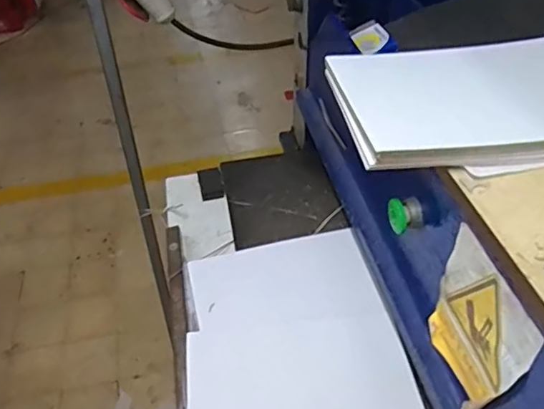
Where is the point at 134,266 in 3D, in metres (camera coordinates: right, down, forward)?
(-0.556, 0.248, 2.108)

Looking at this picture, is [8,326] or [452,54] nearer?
[452,54]

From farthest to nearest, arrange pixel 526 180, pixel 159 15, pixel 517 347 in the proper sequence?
1. pixel 159 15
2. pixel 526 180
3. pixel 517 347

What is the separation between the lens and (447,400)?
1.909 feet

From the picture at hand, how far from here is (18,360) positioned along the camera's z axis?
1.867m

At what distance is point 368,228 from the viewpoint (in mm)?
755

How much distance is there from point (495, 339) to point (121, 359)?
1622mm

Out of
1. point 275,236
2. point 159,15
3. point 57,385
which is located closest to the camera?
point 275,236

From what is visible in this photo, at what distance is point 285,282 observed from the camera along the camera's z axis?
0.854m

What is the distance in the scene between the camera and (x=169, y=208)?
1.006m

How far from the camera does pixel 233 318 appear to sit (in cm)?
84.1

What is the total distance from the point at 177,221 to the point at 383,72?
48.1cm

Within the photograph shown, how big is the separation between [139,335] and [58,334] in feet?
1.032

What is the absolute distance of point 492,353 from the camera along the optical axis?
490 mm

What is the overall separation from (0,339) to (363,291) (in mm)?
1631

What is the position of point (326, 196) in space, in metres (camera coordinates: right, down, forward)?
(0.100, -0.015, 0.997)

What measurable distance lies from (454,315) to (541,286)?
0.118m

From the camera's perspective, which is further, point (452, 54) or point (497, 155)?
point (452, 54)

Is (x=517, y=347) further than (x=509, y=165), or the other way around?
(x=509, y=165)

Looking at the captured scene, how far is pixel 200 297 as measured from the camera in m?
0.848

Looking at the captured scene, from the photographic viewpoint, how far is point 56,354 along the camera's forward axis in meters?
1.882

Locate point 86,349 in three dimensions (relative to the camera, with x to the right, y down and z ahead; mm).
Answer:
(-674, 528, 1891)

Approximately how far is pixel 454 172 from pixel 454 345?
0.177 metres
